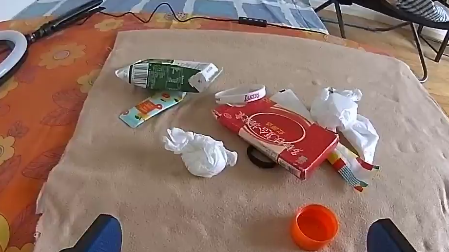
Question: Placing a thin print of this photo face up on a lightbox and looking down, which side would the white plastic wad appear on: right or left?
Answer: Right.

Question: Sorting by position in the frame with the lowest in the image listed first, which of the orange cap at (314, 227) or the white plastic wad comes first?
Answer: The orange cap.

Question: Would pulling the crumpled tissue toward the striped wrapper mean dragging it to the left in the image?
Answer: No.

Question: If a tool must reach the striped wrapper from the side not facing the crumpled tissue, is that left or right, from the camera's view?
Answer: Right.

